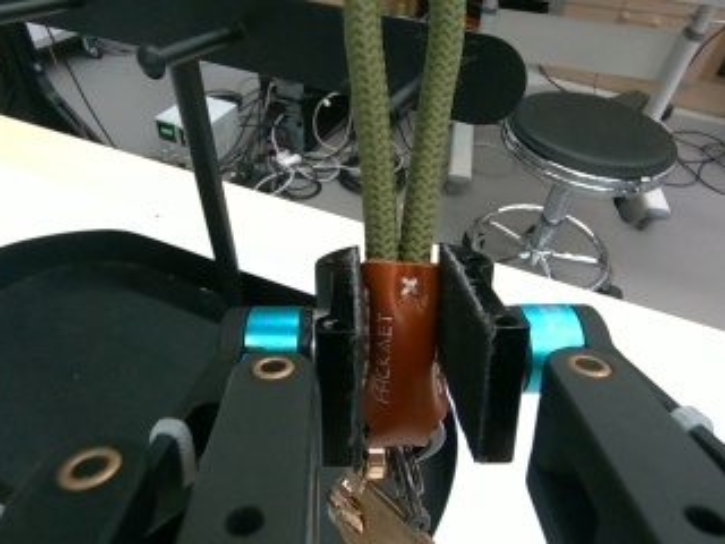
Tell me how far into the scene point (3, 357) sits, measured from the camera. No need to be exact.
Around 267 mm.
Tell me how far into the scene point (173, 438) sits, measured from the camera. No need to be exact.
Around 63 mm.
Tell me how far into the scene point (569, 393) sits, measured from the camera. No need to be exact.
Around 64 mm.
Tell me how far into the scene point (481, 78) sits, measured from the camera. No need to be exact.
Around 135 mm.
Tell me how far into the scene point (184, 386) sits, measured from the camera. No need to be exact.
Around 265 mm.
